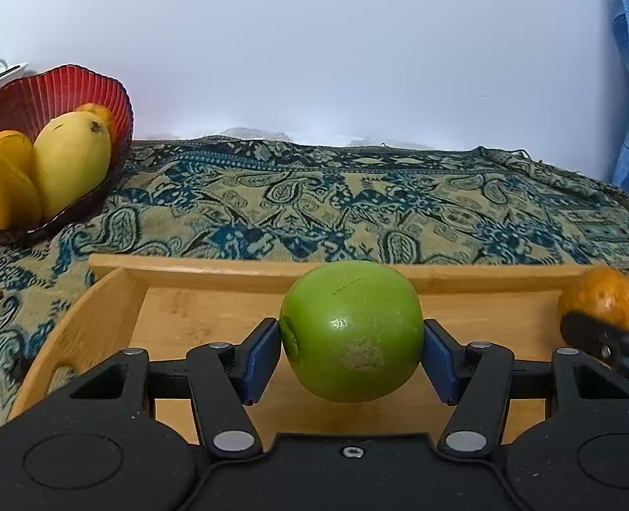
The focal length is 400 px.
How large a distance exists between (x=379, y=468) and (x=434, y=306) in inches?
7.95

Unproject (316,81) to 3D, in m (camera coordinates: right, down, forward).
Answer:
(0.000, -0.233, 0.498)

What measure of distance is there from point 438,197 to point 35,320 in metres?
0.368

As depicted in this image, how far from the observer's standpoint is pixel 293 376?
0.673 feet

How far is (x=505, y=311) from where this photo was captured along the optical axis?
0.794ft

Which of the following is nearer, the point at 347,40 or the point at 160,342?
the point at 160,342

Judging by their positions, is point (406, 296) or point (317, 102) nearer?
point (406, 296)

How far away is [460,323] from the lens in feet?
0.773

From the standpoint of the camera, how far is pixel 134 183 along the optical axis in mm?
367

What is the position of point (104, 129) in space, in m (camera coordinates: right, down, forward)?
(-0.186, -0.106, 0.300)

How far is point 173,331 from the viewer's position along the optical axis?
0.223m

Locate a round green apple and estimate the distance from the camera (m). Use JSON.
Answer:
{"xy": [352, 331], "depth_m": 0.127}

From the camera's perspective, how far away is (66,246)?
0.277 m

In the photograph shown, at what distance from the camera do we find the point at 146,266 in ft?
0.783

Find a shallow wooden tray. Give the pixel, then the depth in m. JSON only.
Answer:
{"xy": [105, 315], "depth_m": 0.209}

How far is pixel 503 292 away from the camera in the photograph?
9.98 inches

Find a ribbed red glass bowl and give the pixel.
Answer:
(105, 92)

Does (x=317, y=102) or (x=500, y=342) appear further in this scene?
(x=317, y=102)

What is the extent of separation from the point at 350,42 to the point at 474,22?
0.586 feet

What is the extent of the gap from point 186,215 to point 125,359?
21.8cm

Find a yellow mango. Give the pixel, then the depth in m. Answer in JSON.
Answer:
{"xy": [72, 158], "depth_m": 0.283}
